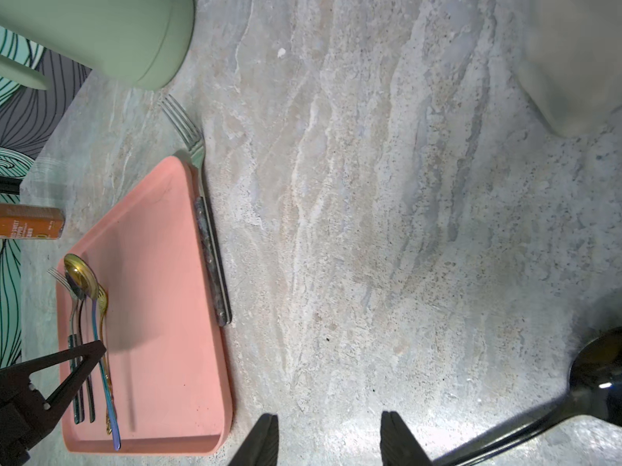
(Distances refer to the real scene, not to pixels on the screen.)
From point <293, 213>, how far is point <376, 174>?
~2.7 in
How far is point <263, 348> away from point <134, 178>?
~9.5 in
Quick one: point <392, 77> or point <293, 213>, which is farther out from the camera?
Point <293, 213>
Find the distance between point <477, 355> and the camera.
~5.5 in
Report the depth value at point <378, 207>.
~6.4 in
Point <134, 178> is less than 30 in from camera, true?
Yep
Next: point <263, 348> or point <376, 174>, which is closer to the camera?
Point <376, 174>
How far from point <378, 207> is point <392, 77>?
~2.8 in
